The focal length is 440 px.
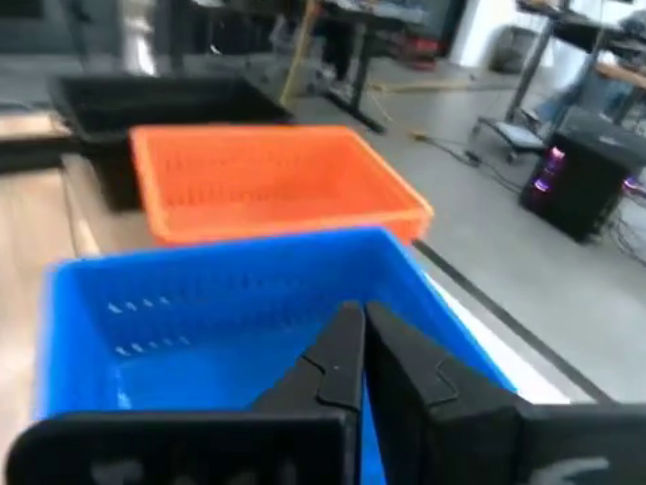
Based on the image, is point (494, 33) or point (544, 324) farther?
point (494, 33)

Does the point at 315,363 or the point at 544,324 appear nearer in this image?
the point at 315,363

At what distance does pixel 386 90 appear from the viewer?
12.294 ft

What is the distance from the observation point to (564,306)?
72.01 inches

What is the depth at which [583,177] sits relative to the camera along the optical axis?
2.291 m

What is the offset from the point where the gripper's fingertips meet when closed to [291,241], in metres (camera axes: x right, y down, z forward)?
(-0.026, -0.020, 0.094)

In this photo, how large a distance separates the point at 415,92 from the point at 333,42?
0.880 meters

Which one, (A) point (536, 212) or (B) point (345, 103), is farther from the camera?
(B) point (345, 103)

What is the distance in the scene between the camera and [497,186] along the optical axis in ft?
8.736

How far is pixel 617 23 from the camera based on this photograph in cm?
255.0

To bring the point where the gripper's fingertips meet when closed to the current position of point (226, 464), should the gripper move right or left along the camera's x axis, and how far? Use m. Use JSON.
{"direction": "left", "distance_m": 0.019}

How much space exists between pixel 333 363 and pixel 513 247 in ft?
7.410

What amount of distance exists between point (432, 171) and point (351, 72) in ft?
4.494

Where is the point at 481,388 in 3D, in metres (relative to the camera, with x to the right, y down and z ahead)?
(0.023, 0.021, 0.064)

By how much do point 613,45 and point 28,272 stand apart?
3.157 m

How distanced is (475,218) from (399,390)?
234.9cm

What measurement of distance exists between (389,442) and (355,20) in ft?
9.697

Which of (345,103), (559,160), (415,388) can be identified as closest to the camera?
(415,388)

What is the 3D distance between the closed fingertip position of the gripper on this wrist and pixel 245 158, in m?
0.223

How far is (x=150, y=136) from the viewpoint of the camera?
0.272 m

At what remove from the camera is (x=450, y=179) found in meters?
2.595

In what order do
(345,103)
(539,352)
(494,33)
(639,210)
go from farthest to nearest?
(494,33), (345,103), (639,210), (539,352)

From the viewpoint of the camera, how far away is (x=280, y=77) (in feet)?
10.673

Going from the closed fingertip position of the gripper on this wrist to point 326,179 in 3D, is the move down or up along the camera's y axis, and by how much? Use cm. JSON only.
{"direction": "up", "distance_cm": 6.7}

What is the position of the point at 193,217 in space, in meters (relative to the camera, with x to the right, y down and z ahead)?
(-0.089, -0.017, 0.303)

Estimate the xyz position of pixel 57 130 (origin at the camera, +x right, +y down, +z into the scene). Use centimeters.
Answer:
(-39.6, -16.7, 65.4)

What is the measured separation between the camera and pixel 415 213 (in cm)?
25.2
